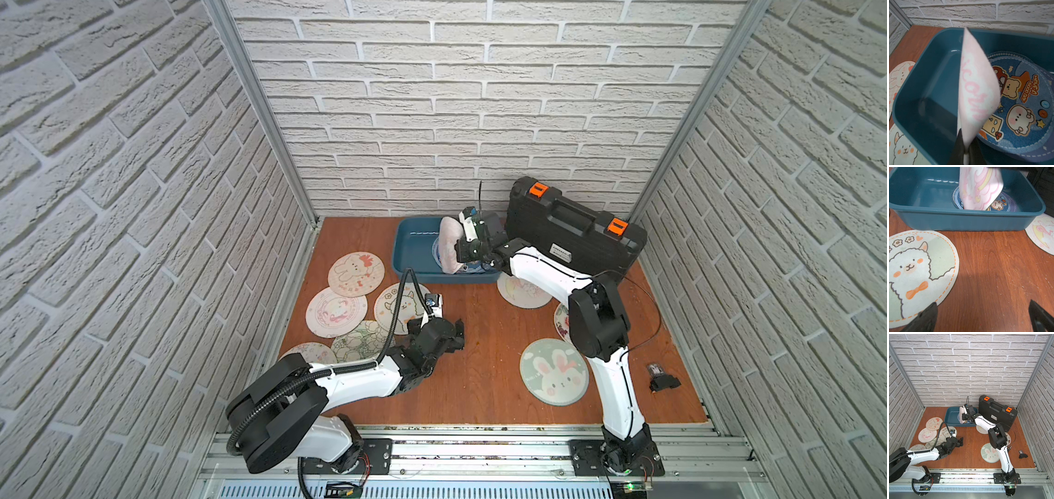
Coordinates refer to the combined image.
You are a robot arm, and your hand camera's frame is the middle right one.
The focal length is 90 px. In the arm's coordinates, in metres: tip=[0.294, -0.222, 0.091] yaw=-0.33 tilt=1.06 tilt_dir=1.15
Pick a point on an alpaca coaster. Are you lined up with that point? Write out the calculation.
Alpaca coaster: at (908, 269)
Going straight down, the gripper lands at: (977, 309)
Error right in the picture ≈ -0.131 m
Error up in the picture ≈ 0.059 m
Picture right, in the arm's axes = (cos(yaw), sin(yaw)) = (cos(-0.33), sin(-0.33)) = (0.946, -0.324)
Picture up, in the arm's axes = (-sin(yaw), cos(yaw)) = (0.324, 0.946)
Move = error right × picture right + error up × picture up = -0.131 × (0.946, -0.324) + 0.059 × (0.324, 0.946) = (-0.105, 0.098) m
Target = tip + move = (0.294, -0.222) + (-0.105, 0.098) = (0.189, -0.124) m
Distance to move = √((-0.105)² + 0.098²) = 0.144 m
Lined up (within 0.02 m)? 0.144 ≥ 0.02, so no
